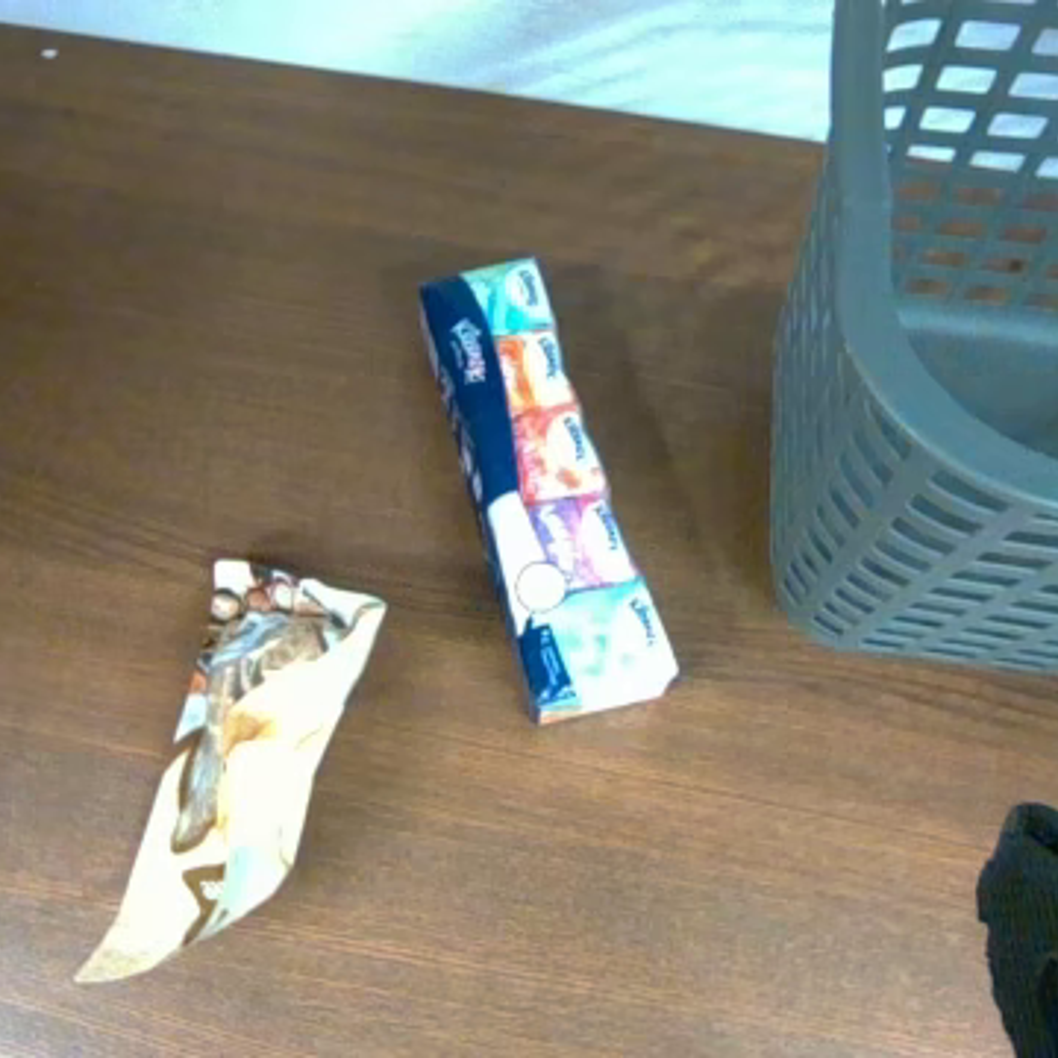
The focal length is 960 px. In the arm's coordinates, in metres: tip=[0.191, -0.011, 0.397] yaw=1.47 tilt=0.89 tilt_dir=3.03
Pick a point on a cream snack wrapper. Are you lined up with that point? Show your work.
Cream snack wrapper: at (292, 627)
Spot straight below the gripper: (490, 952)
Offset right in the picture ≈ -0.102 m
Offset up in the picture ≈ 0.147 m
Picture right, in the arm's axes = (cos(yaw), sin(yaw)) = (cos(1.47), sin(1.47)) = (0.101, 0.995)
Picture up, in the arm's axes = (-sin(yaw), cos(yaw)) = (-0.995, 0.101)
Move = offset right · picture right + offset up · picture up = -0.102 · (0.101, 0.995) + 0.147 · (-0.995, 0.101) = (-0.157, -0.087) m
Goal = tip + move = (0.191, -0.011) + (-0.157, -0.087) = (0.034, -0.098) m
Length of the move = √((-0.157)² + (-0.087)²) = 0.179 m
Lined up (within 0.02 m)? 0.179 ≥ 0.02, so no
